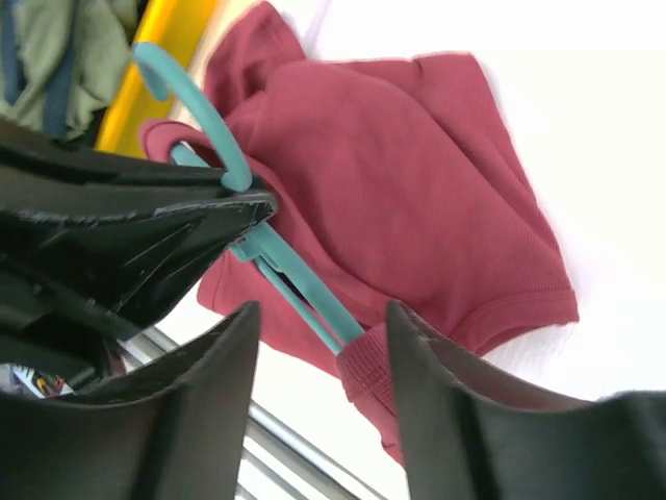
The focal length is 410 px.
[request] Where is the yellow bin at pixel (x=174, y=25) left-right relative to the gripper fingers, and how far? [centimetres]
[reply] Left by 13.3 centimetres.
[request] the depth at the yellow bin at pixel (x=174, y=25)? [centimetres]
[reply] About 35.1 centimetres.
